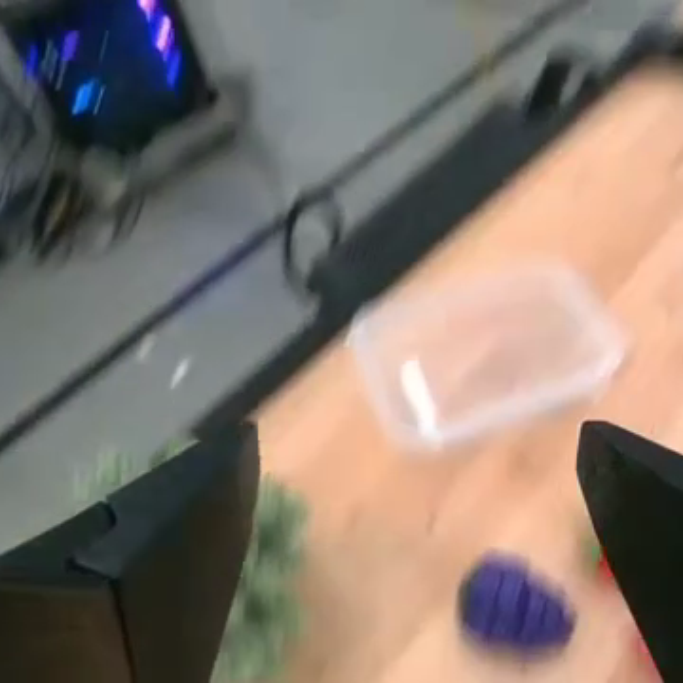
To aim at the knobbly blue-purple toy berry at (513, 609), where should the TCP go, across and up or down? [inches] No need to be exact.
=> right: 3 and down: 7
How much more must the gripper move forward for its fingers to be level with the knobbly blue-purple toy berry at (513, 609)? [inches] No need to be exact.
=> 6
